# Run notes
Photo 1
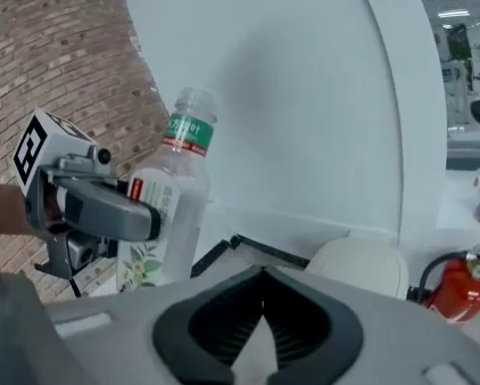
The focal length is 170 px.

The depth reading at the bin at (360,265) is 11.7 inches.
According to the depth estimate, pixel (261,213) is 31.7 inches from the camera.
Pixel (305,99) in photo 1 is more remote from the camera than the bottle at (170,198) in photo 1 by 9.8 inches.
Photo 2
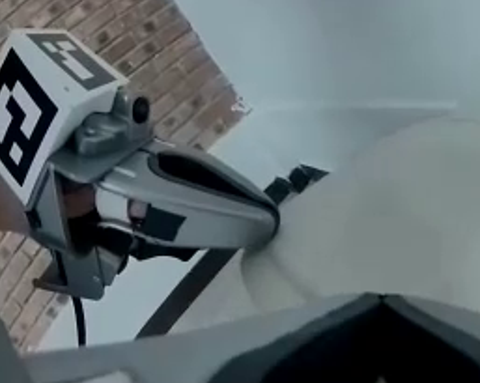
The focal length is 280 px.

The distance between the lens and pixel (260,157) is 43.4 inches.
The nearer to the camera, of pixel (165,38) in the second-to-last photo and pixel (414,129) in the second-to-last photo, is pixel (414,129) in the second-to-last photo.
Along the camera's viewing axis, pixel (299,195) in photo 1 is 22.4 inches out.
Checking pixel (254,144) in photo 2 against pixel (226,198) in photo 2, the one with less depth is pixel (226,198) in photo 2.
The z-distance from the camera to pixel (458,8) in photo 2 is 8.2 inches.
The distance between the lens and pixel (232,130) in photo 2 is 42.7 inches.
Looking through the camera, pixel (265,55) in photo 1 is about 14.4 inches away.
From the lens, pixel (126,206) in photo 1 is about 4.2 inches away.
